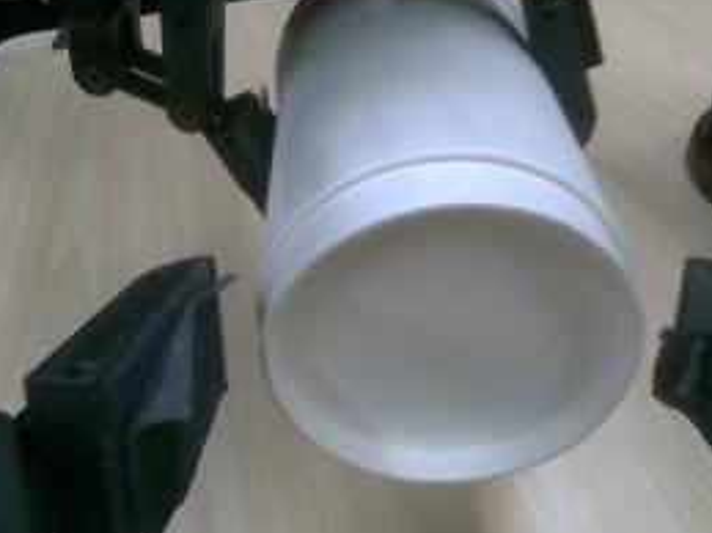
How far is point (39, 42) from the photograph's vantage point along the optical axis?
1.291 ft

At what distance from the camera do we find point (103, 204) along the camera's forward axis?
265 millimetres

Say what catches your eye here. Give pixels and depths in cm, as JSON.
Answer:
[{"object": "cup", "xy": [443, 212], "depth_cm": 7.5}]

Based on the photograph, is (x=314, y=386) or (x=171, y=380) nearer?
(x=171, y=380)

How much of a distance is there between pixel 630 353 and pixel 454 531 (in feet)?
0.292

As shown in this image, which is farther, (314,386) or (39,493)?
(314,386)

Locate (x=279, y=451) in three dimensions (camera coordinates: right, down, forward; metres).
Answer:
(-0.022, 0.053, 0.175)

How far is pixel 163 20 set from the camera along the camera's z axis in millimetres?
125

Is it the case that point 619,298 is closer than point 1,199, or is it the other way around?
point 619,298

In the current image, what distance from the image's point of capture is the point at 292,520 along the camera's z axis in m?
0.161

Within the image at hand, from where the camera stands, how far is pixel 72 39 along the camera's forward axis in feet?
0.432

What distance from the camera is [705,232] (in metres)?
0.225

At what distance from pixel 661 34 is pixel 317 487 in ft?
1.098

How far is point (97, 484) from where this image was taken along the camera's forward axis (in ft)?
0.217

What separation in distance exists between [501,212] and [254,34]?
0.348m

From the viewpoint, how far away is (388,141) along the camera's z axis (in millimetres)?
86

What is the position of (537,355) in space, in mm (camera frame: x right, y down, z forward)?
(28, 14, 91)

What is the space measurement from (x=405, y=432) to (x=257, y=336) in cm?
11.3
